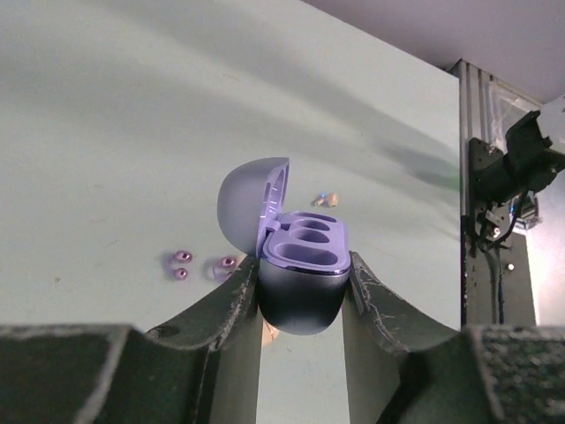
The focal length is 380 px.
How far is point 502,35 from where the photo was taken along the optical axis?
27.05 inches

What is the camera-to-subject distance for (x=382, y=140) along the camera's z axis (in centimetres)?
58.0

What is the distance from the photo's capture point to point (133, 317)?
1.225ft

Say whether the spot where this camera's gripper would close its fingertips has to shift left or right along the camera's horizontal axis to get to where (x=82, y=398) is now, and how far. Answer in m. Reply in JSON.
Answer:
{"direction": "left", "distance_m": 0.026}

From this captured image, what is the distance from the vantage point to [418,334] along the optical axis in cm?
7.0

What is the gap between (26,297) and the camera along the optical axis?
0.356 meters

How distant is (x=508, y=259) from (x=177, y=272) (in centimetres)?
46.8

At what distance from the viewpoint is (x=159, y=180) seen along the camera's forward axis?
0.444m

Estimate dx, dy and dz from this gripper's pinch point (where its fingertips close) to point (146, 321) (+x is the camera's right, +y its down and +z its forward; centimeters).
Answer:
(-14.0, 8.6, 22.6)

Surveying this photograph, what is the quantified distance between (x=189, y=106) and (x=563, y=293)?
0.615 meters

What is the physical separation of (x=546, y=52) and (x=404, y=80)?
301 millimetres

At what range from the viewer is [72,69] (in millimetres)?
475

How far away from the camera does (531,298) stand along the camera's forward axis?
20.68 inches

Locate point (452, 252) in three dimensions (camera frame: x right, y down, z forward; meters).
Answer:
(0.243, 0.057, 0.524)

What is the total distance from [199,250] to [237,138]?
163 mm

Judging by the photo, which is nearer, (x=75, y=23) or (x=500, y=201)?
(x=75, y=23)

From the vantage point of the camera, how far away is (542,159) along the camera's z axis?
47.2 centimetres

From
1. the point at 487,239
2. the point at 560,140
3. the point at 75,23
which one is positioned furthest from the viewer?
the point at 487,239

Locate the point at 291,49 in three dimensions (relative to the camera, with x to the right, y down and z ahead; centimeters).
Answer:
(1.6, -26.1, 60.8)

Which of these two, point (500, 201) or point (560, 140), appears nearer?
point (560, 140)

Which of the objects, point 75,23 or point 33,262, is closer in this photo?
point 33,262

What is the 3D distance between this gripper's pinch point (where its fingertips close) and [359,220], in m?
0.364

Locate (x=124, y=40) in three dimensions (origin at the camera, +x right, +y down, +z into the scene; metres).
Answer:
(-0.209, -0.227, 0.517)

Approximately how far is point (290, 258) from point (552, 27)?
31.54 inches

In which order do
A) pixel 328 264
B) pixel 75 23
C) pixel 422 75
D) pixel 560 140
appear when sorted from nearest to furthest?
pixel 328 264, pixel 560 140, pixel 75 23, pixel 422 75

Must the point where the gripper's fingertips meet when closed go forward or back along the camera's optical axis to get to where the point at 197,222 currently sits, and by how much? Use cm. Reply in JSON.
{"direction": "forward", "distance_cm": 28.5}

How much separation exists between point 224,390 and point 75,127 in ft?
1.491
